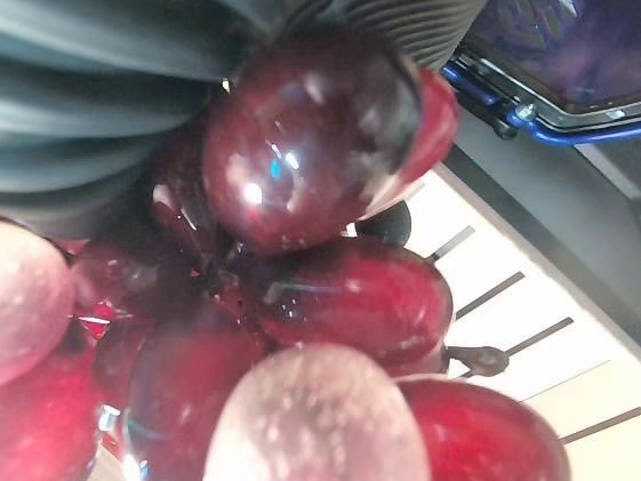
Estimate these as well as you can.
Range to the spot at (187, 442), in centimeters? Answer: Approximately 5.9 cm.
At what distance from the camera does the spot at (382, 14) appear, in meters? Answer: Roughly 0.072 m from the viewpoint.
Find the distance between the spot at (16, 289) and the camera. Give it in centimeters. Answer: The camera is 5.5 cm from the spot at (16, 289).
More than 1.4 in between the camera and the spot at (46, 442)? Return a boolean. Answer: true
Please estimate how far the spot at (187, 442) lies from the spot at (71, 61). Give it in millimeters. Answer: That's roughly 61 mm.
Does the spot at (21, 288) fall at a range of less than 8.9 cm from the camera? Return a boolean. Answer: true
